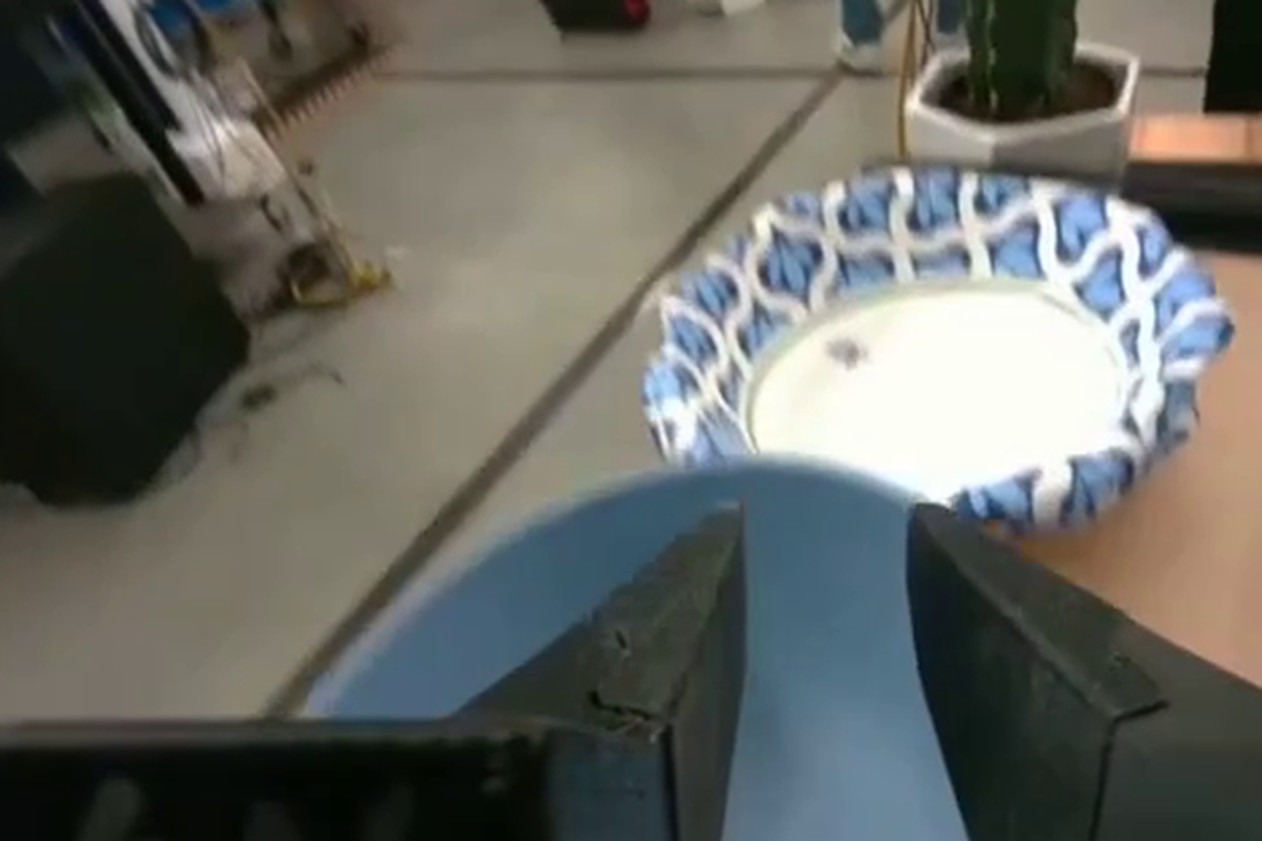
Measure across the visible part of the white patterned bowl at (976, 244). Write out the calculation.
Actual size ≈ 17.2 cm
Edges: (680, 285), (1196, 388)
Size in the image = √((1196 − 680)² + (388 − 285)²) = 526 px
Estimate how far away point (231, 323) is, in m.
2.38
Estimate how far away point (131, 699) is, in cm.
159.4
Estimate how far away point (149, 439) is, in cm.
208.1
